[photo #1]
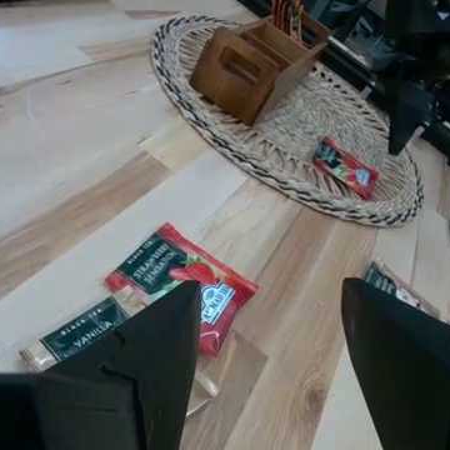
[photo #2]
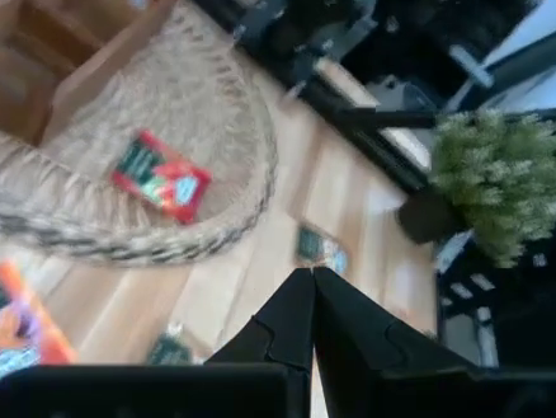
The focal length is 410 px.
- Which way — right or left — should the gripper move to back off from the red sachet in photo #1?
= left
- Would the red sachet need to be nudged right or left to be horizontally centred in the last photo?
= right
